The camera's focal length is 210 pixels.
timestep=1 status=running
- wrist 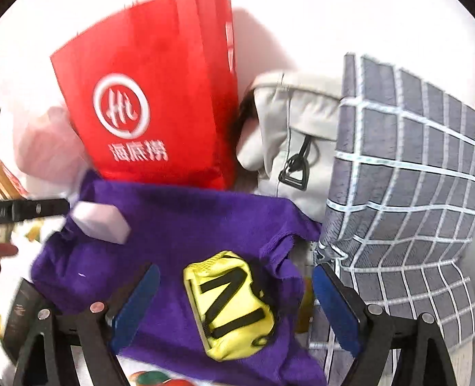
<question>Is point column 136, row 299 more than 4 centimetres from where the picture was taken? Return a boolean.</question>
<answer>true</answer>
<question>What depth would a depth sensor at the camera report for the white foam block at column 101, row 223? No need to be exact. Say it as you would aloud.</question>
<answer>twenty-two centimetres</answer>
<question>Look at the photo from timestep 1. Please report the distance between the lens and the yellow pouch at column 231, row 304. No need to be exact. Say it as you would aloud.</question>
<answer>seventeen centimetres</answer>
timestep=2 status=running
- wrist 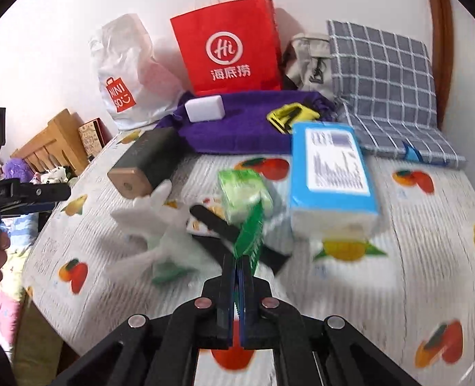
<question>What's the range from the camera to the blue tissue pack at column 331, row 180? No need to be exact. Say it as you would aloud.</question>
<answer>nineteen centimetres</answer>
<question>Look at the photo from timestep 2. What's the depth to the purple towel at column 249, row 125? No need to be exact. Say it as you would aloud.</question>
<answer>forty-one centimetres</answer>
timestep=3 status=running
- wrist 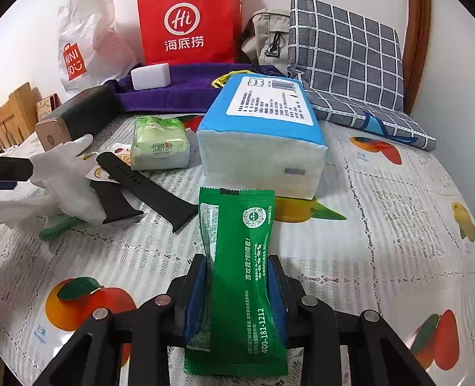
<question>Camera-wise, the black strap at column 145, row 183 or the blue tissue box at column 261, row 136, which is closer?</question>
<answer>the blue tissue box</answer>
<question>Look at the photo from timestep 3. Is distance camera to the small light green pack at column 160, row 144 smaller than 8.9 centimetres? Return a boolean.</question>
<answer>false</answer>
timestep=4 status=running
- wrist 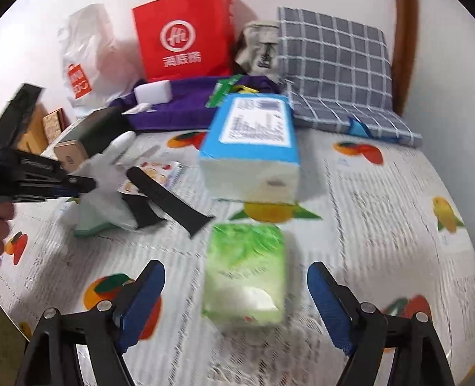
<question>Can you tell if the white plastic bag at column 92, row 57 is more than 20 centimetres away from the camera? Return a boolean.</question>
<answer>true</answer>
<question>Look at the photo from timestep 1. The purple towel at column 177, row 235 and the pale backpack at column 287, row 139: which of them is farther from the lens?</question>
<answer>the purple towel</answer>
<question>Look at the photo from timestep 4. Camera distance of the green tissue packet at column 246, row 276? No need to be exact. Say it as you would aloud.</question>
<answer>thirteen centimetres</answer>
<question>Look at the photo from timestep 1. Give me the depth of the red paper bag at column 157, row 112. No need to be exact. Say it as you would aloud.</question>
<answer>twenty-one centimetres</answer>
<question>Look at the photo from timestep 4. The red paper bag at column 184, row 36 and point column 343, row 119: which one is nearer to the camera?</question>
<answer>point column 343, row 119</answer>
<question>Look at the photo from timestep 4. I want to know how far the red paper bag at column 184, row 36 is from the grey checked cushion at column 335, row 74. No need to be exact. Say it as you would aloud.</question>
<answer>thirty-five centimetres</answer>
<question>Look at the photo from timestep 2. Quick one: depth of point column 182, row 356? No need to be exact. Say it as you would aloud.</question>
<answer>four centimetres</answer>
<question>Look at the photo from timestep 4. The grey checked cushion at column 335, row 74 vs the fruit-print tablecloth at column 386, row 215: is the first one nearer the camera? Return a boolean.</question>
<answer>false</answer>
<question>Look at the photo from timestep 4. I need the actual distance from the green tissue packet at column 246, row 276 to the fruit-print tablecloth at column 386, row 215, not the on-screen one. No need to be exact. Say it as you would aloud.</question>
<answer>seventeen centimetres</answer>
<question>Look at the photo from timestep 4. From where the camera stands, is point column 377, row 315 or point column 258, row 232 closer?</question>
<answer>point column 377, row 315</answer>
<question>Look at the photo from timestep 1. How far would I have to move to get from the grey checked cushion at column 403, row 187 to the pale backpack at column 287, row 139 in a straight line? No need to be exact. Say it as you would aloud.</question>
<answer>thirteen centimetres</answer>
